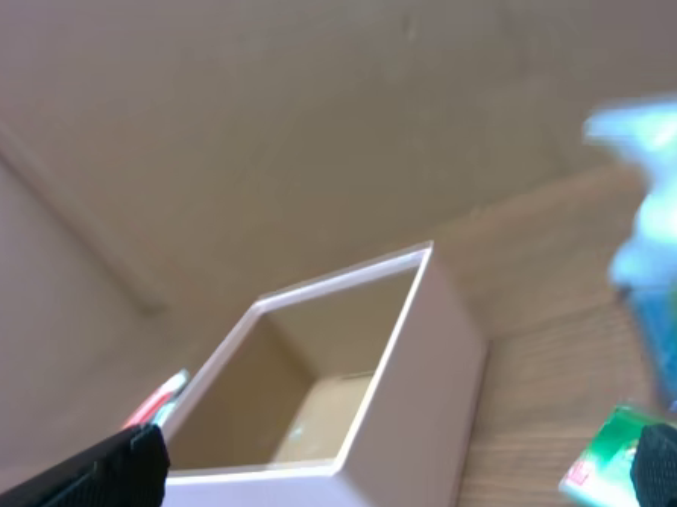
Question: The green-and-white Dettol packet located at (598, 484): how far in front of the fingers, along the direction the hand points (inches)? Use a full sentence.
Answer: Only counting the approach direction, the green-and-white Dettol packet located at (598, 484) is forward of the fingertip plane by 3.9 inches.

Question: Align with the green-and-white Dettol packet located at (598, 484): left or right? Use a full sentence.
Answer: The green-and-white Dettol packet located at (598, 484) is positioned to the gripper's right.

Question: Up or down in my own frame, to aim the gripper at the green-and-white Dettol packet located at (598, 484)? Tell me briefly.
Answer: Move down.

